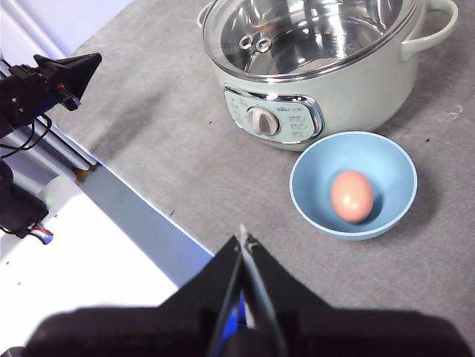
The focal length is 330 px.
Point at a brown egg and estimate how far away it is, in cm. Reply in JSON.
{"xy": [352, 195], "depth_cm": 34.3}
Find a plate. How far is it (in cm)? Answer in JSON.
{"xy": [304, 178], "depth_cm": 37.0}
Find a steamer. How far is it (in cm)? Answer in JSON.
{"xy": [356, 88], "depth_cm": 33.2}
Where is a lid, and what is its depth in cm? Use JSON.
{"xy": [297, 30], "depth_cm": 47.1}
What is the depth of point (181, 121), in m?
0.54
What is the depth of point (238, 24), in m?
0.44
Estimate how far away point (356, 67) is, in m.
0.31
